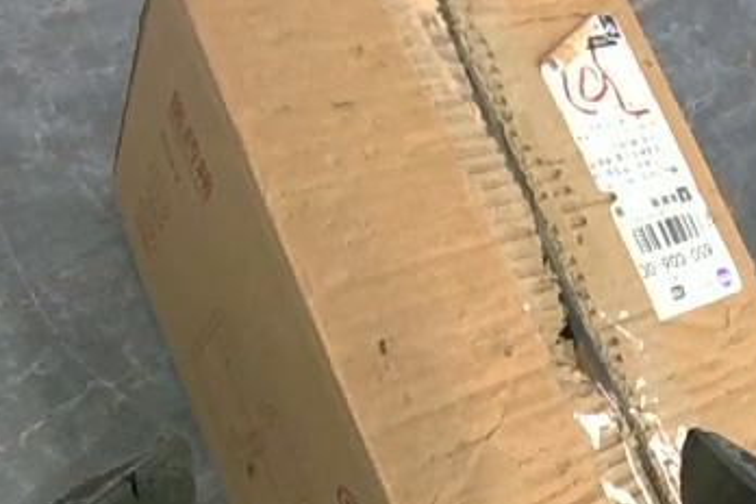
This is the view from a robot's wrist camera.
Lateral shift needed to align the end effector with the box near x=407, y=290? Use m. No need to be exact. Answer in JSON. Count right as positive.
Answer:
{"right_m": -0.01}
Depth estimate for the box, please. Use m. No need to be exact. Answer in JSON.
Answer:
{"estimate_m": 0.27}
